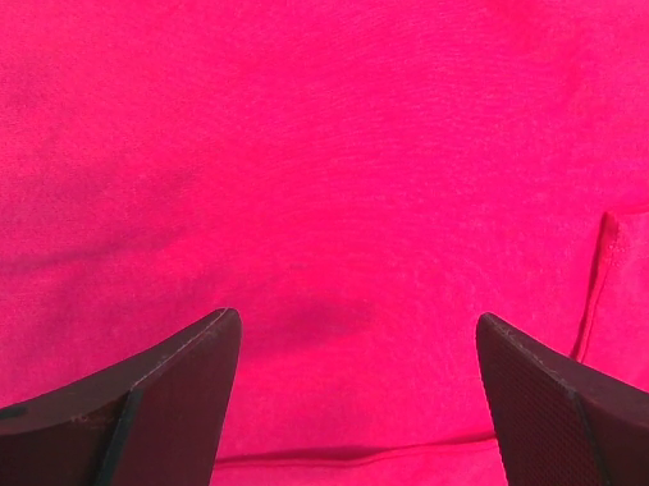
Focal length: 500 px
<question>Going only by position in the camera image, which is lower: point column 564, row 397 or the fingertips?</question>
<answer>In the camera image, point column 564, row 397 appears lower than the fingertips.</answer>
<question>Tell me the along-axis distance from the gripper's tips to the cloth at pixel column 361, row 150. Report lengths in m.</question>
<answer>Close to 0.066 m.</answer>
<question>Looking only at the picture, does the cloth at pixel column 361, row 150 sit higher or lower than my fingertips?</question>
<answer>In the picture, the cloth at pixel column 361, row 150 appears higher than the fingertips.</answer>
